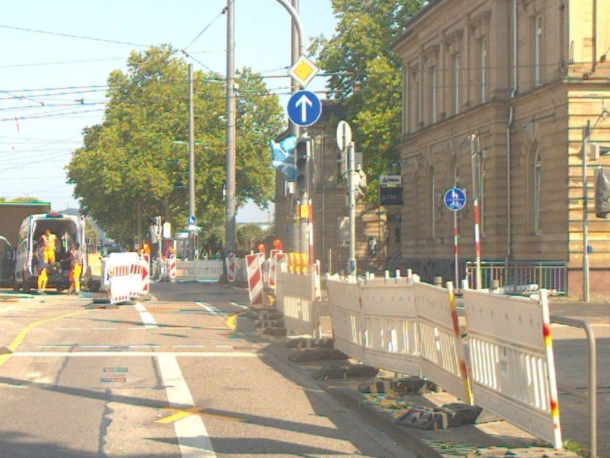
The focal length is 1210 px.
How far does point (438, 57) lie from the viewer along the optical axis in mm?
48024

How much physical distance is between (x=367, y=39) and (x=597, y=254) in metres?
41.9

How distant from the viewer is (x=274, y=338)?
63.6 ft

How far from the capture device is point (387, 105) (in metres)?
74.3

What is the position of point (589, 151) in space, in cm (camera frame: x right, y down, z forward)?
(797, -209, 3527)

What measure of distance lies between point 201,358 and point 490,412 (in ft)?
22.5

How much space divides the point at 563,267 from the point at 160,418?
26708mm

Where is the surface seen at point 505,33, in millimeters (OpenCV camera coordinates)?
(6587, -6173, 41021)

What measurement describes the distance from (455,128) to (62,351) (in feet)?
99.2

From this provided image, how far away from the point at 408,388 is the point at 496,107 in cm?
2974

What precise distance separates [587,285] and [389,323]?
22750 mm

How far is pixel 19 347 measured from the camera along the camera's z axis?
1756 centimetres

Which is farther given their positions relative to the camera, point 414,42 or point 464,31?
point 414,42

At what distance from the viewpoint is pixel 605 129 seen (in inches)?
1390

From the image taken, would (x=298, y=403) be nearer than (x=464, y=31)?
Yes

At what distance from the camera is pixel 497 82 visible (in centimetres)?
4095

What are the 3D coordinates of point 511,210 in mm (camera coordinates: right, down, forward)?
(6740, -581, 40769)

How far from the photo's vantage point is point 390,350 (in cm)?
1355

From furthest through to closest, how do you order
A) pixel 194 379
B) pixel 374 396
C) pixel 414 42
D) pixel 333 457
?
1. pixel 414 42
2. pixel 194 379
3. pixel 374 396
4. pixel 333 457

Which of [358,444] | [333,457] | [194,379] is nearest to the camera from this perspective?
[333,457]

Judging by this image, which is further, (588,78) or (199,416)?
(588,78)

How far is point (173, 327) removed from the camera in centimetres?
2194

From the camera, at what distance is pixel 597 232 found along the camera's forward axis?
3527 centimetres
